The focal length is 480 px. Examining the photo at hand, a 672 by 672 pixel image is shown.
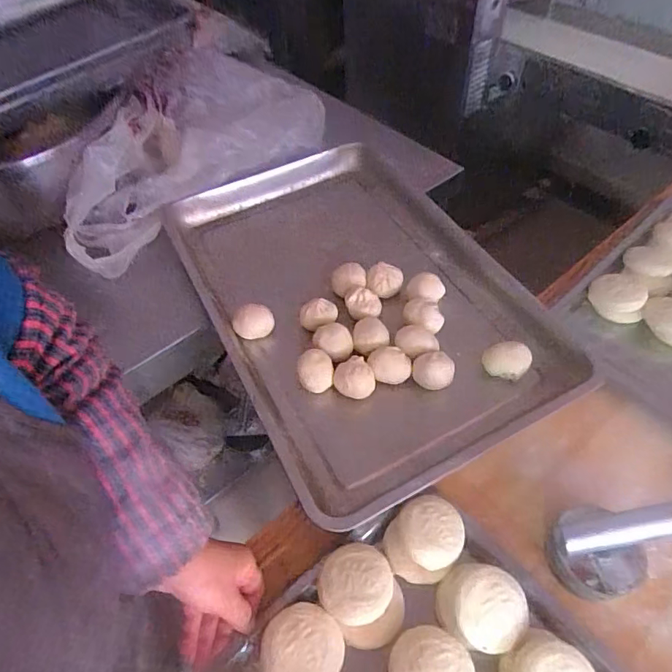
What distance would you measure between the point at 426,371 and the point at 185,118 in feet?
2.030

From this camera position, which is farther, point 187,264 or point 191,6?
point 191,6

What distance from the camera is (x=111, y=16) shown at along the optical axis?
0.922 metres

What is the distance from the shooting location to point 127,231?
74.4 cm

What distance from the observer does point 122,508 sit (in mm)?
375

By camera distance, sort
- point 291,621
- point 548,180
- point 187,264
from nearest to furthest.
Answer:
point 291,621
point 187,264
point 548,180

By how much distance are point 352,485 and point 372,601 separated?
5.04 inches

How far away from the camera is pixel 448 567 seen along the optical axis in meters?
0.466

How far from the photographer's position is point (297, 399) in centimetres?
60.9

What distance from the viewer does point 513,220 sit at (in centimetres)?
186.5

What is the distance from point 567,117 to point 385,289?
1.078 m

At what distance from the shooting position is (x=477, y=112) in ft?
4.748

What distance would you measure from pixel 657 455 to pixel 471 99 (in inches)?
47.36

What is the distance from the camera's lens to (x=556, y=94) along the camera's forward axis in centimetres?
132.9

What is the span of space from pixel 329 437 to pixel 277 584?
16.6cm

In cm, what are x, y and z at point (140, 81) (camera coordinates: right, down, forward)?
(-31.3, -40.8, 77.1)

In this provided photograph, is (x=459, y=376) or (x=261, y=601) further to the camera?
(x=459, y=376)

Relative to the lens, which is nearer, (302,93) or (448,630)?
(448,630)

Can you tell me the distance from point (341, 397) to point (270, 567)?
0.214 metres

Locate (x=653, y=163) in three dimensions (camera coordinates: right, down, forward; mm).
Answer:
(872, -475, 1323)

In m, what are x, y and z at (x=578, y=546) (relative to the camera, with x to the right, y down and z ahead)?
(0.201, 0.174, 0.399)

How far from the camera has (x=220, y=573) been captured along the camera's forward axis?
41.7 centimetres

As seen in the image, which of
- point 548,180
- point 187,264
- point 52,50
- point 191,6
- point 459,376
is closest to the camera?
point 459,376
